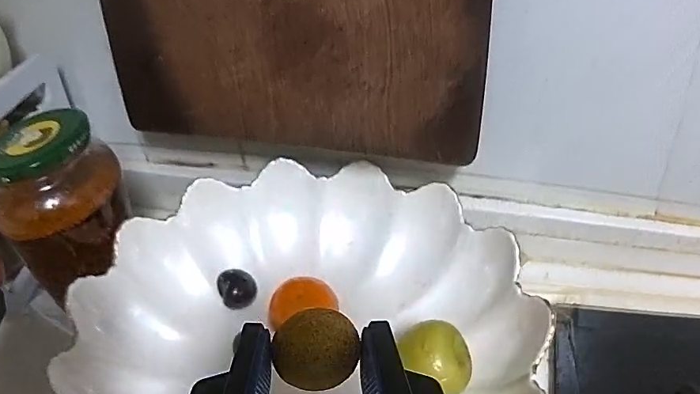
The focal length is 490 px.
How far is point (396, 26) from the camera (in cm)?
26.3
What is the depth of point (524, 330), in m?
0.247
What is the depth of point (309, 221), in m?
0.366
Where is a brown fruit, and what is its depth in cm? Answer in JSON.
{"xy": [318, 344], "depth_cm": 11.3}
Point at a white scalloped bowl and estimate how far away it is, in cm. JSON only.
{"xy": [402, 259], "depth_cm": 34.3}
